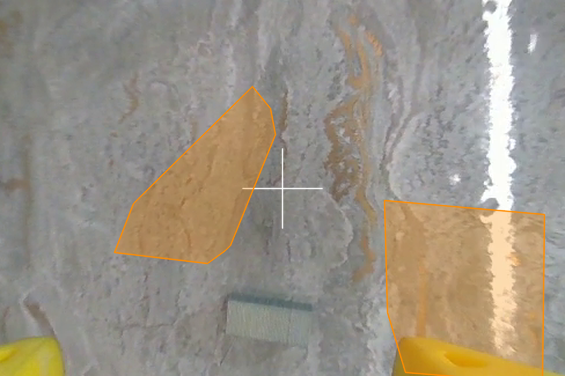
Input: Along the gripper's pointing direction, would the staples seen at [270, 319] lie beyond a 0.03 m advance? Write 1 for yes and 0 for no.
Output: 1
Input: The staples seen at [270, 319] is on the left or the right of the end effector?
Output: right
